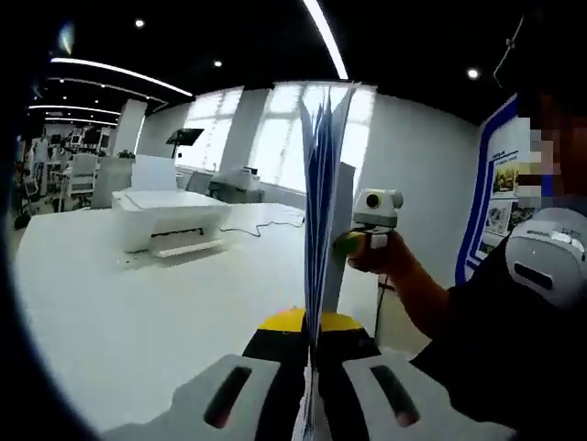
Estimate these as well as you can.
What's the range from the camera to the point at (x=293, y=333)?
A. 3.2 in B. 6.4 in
A. 3.2 in
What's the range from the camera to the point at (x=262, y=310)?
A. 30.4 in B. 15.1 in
B. 15.1 in
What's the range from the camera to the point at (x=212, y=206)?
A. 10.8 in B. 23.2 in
B. 23.2 in
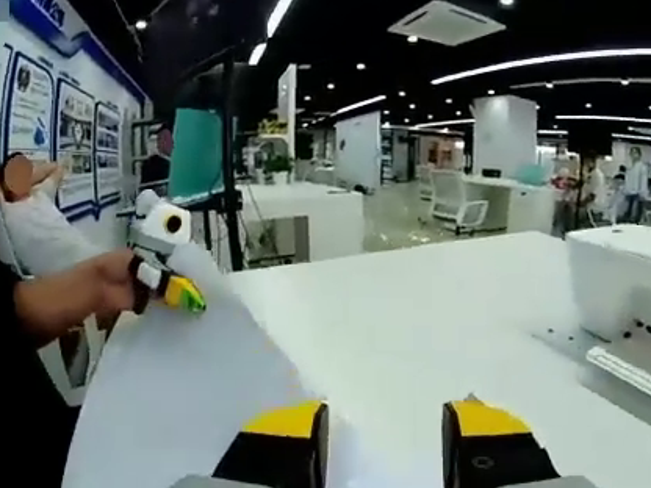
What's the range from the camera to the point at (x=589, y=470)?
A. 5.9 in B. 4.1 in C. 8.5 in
A. 5.9 in
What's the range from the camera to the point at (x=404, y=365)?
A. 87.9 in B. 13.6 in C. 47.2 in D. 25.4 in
B. 13.6 in
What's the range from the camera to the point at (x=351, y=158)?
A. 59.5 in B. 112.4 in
B. 112.4 in
